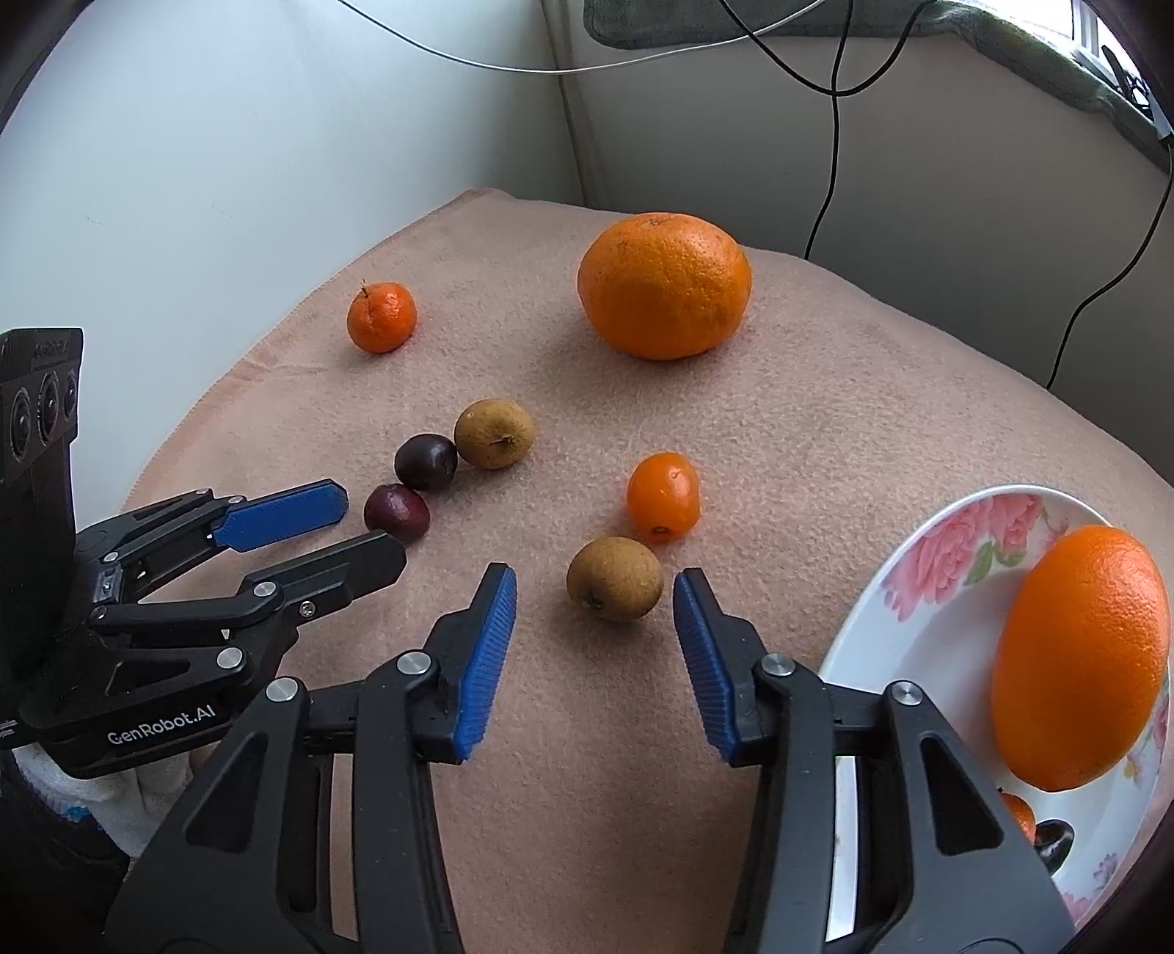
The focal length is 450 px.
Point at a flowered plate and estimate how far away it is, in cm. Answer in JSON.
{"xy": [946, 543], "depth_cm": 9.6}
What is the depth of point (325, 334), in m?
0.25
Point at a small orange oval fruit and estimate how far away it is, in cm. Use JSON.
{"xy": [662, 495], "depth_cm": 13.2}
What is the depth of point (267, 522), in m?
0.14
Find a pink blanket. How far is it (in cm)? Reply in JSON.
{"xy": [843, 382], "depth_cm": 16.5}
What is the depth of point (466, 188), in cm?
33.2
